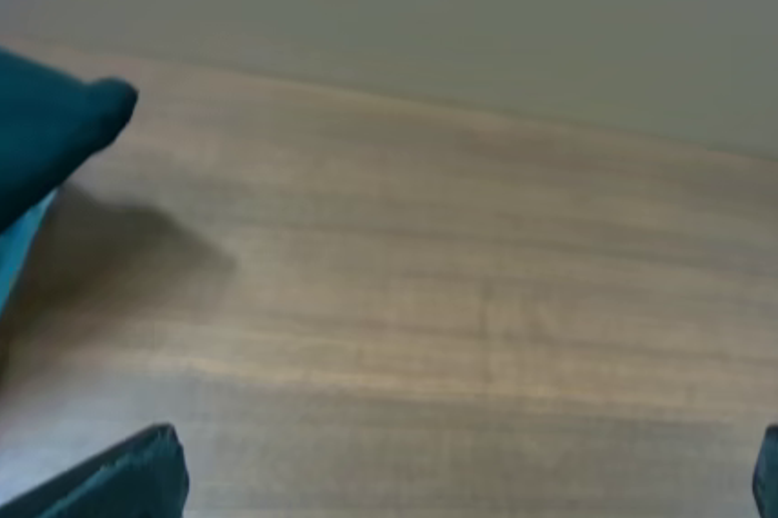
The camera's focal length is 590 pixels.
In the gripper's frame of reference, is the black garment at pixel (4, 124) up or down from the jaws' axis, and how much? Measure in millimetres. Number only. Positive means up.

+3

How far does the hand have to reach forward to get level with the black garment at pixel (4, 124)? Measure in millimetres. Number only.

203

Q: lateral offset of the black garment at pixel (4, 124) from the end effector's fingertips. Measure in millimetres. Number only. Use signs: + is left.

+223

